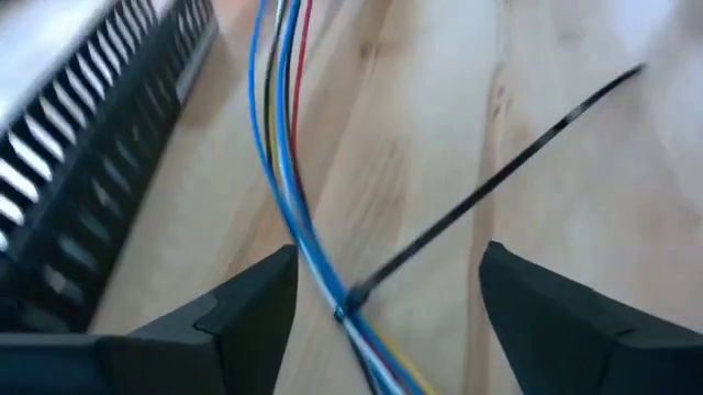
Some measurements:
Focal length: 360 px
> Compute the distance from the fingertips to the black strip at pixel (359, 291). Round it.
6 cm
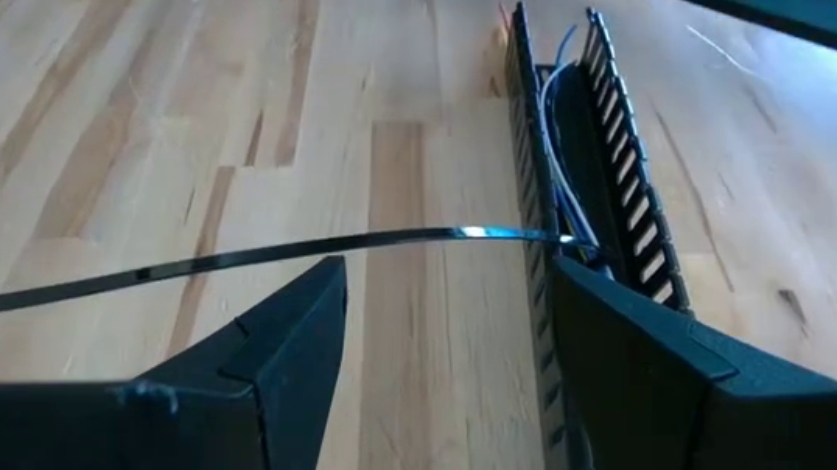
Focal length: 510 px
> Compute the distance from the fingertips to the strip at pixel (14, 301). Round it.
24 cm
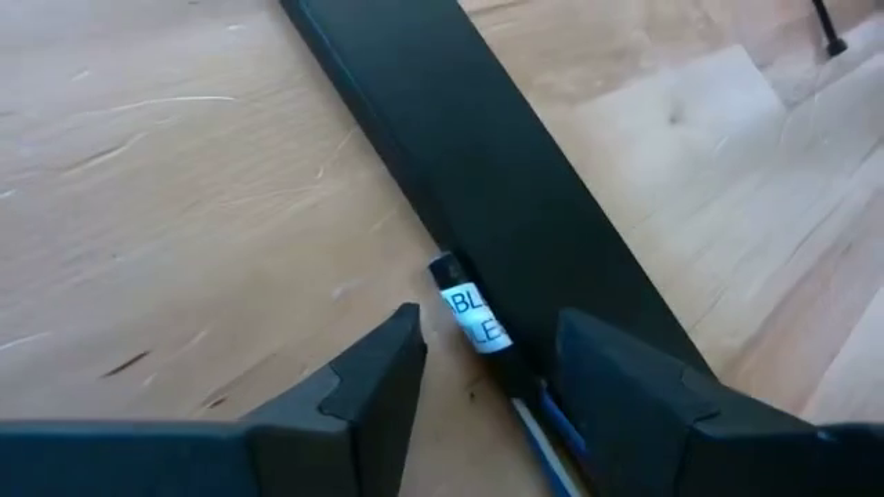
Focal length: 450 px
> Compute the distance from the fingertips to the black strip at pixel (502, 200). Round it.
3 cm
